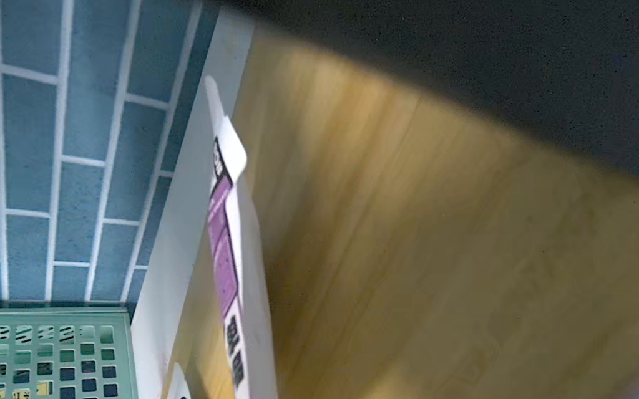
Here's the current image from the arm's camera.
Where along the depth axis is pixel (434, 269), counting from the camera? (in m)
0.114 m, roughly.

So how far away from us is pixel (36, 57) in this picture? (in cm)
Close to 28.4 cm.

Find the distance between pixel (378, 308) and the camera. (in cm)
Depth: 12.7 cm.

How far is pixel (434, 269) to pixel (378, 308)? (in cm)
Just about 2.3 cm.

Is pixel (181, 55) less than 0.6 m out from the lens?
Yes.

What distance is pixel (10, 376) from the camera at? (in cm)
Close to 34.8 cm.

